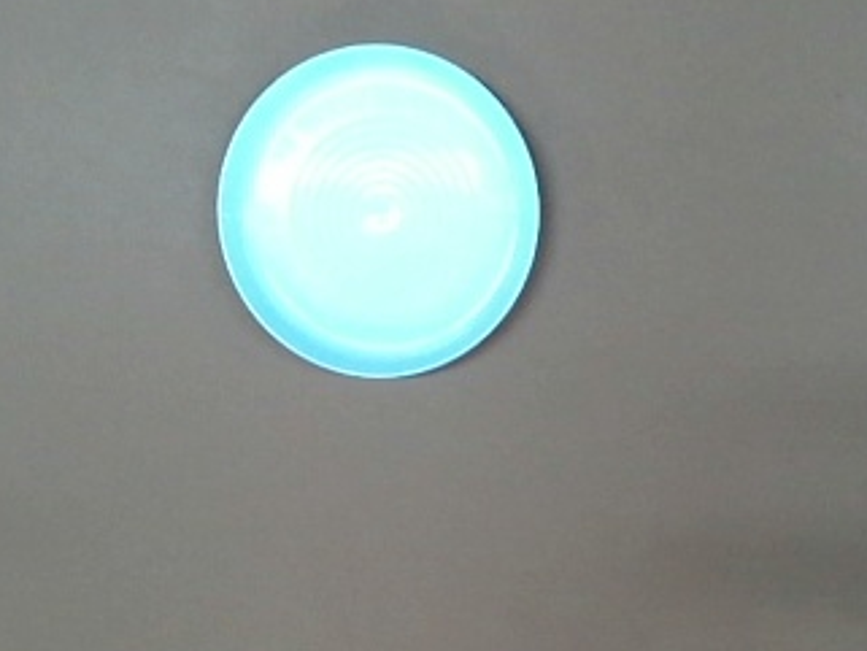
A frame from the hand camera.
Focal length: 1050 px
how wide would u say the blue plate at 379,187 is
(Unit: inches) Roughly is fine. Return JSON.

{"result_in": 7}

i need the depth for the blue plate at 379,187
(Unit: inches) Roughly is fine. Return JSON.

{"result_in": 24}

